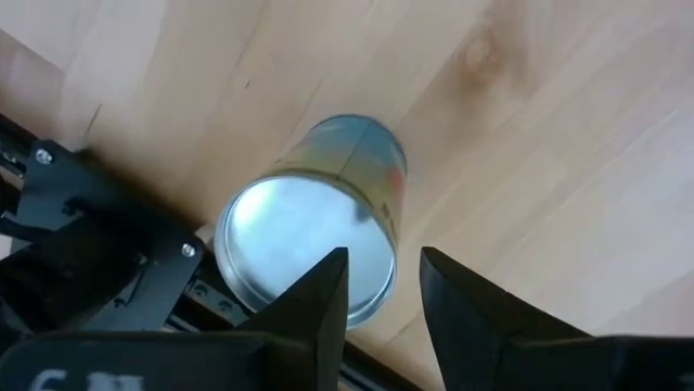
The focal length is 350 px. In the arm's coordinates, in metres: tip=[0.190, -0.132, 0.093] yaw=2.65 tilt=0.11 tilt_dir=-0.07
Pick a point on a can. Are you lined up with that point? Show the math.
Can: at (317, 190)
Going straight down, the gripper lands at: (383, 241)
Offset right in the image ≈ -0.024 m
Offset up in the image ≈ 0.015 m
Image right, in the arm's axes = (cos(yaw), sin(yaw)) = (cos(2.65), sin(2.65)) = (-0.882, 0.472)
Image up, in the arm's axes = (-sin(yaw), cos(yaw)) = (-0.472, -0.882)
Move = offset right × image right + offset up × image up = -0.024 × (-0.882, 0.472) + 0.015 × (-0.472, -0.882) = (0.014, -0.025) m
Target = tip + move = (0.190, -0.132) + (0.014, -0.025) = (0.204, -0.157) m
Length of the move = √(0.014² + (-0.025)²) = 0.029 m
Lined up (within 0.02 m)? 0.029 ≥ 0.02, so no
